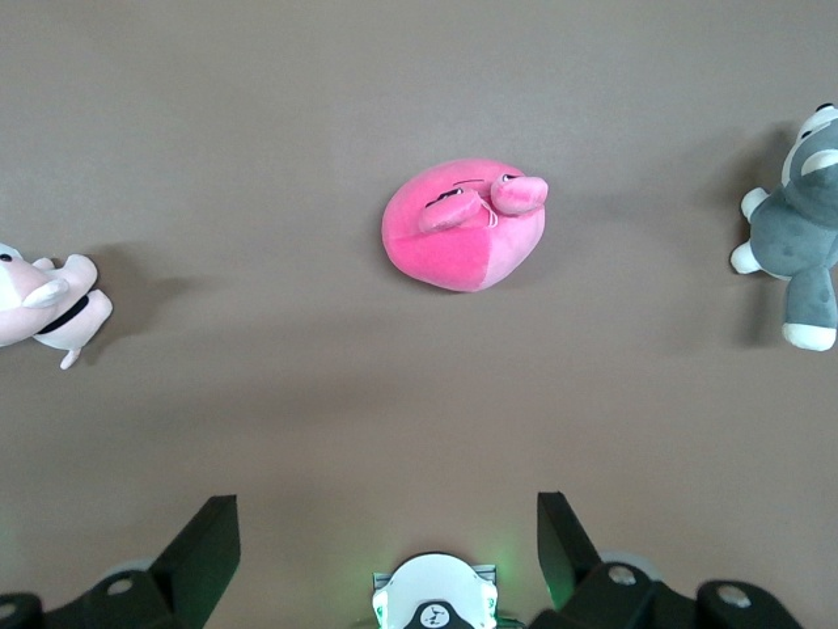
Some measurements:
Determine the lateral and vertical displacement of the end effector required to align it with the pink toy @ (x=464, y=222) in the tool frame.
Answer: Right: 5.6 centimetres; up: 11.3 centimetres
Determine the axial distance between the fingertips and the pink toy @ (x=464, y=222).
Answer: Roughly 35.9 centimetres
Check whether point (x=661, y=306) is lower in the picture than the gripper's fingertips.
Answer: No
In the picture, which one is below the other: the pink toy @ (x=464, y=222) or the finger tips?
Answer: The finger tips
